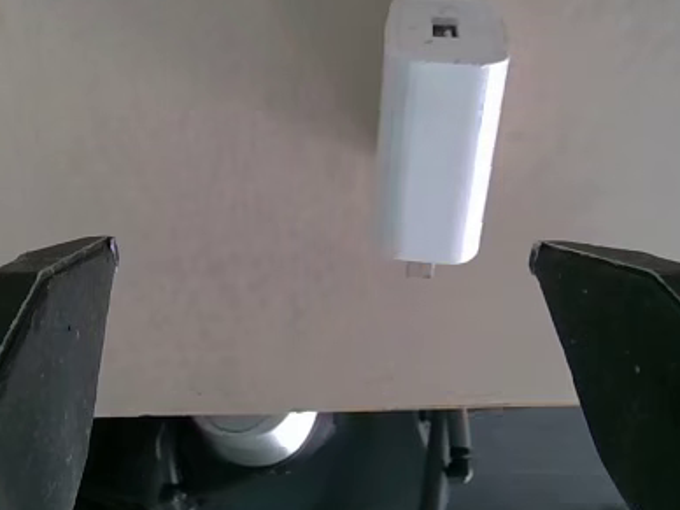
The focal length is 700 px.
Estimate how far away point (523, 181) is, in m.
0.188
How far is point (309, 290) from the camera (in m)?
0.230
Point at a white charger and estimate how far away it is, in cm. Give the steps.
Position in the image: (444, 41)
Endpoints: (379, 132), (494, 140)
Span in the image = sqrt((494 - 379)^2 + (140 - 132)^2) = 115 px
Actual span: about 2.3 cm
Distance = focal length * actual span / span in the image = 700 * 2.3 / 115 = 14.0 cm
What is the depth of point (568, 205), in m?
0.190
